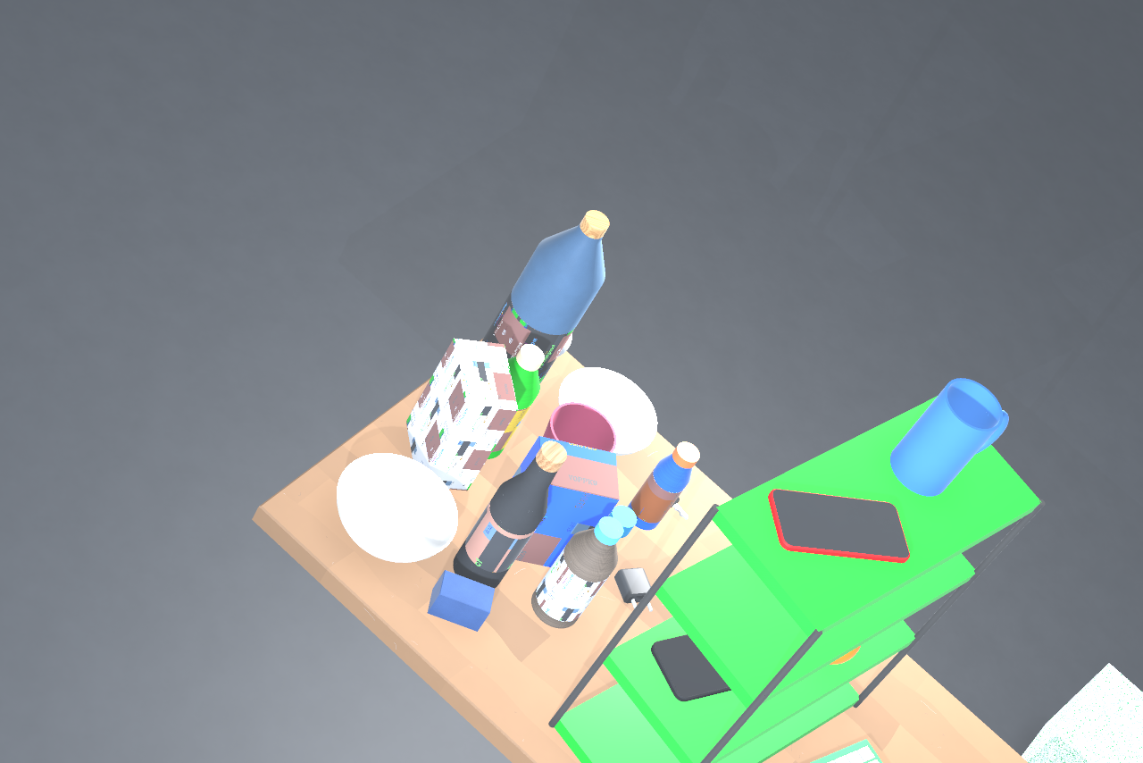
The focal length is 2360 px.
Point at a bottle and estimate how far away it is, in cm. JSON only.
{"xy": [509, 519], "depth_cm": 260.3}
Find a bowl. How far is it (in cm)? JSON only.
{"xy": [613, 405], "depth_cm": 295.7}
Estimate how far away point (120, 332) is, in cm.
375.1
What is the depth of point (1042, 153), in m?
5.082
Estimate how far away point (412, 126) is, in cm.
433.1
